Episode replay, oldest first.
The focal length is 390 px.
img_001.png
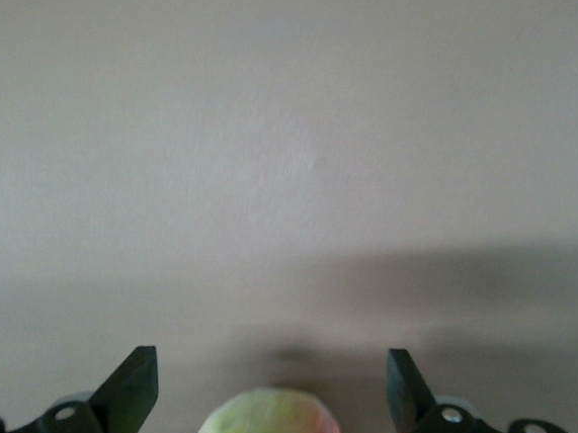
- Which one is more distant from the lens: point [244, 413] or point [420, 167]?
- It's point [420, 167].
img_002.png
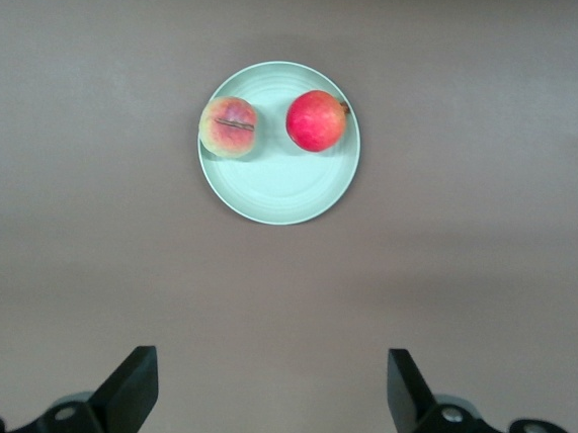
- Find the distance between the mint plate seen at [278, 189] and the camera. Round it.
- The mint plate seen at [278, 189] sits about 58 centimetres away.
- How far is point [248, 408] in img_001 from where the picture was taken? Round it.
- About 16 centimetres.
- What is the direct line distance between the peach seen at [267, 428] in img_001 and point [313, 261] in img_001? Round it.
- I get 9 centimetres.
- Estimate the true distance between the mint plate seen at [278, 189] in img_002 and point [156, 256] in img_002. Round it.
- Best guess: 22 centimetres.
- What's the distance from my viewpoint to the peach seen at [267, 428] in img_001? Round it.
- It's about 16 centimetres away.
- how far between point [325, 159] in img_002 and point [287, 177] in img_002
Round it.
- Around 6 centimetres, point to point.
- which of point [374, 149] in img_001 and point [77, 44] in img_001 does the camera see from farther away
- Point [77, 44] in img_001, by depth.
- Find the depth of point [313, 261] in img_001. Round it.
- It's 21 centimetres away.
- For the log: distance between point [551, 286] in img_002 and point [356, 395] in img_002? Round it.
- It's about 36 centimetres.
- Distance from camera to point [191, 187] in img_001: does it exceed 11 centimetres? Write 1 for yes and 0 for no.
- 1
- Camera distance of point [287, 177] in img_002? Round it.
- About 58 centimetres.
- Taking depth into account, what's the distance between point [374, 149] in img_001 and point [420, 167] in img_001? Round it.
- Approximately 3 centimetres.
